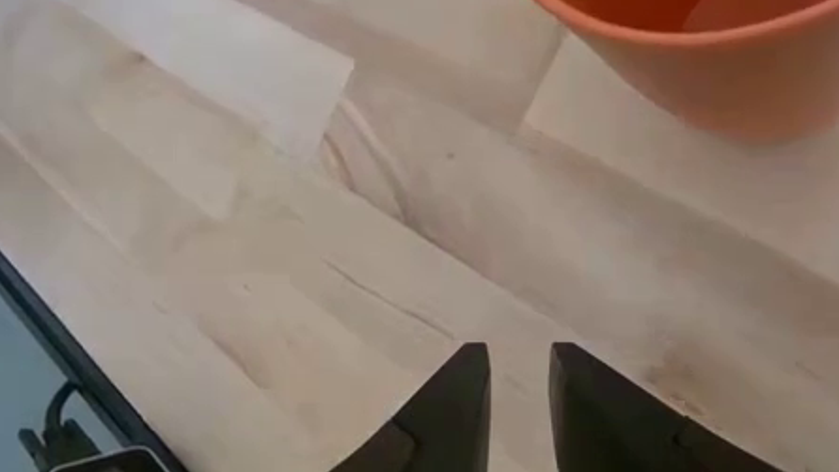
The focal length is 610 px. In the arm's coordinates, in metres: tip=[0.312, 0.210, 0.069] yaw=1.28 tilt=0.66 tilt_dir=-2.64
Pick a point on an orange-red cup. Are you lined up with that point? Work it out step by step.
Orange-red cup: at (685, 14)
Where the gripper would land if lowered vertically: (637, 343)
Offset right in the picture ~ 0.017 m
Offset up in the picture ~ 0.099 m
Picture right, in the arm's axes = (cos(yaw), sin(yaw)) = (cos(1.28), sin(1.28)) = (0.287, 0.958)
Picture up, in the arm's axes = (-sin(yaw), cos(yaw)) = (-0.958, 0.287)
Move = offset right * picture right + offset up * picture up = 0.017 * (0.287, 0.958) + 0.099 * (-0.958, 0.287) = (-0.090, 0.045) m
Target = tip + move = (0.312, 0.210) + (-0.090, 0.045) = (0.222, 0.255) m
Distance to move = sqrt((-0.090)**2 + 0.045**2) = 0.101 m
Lined up (within 0.02 m)? 0.101 >= 0.02, so no
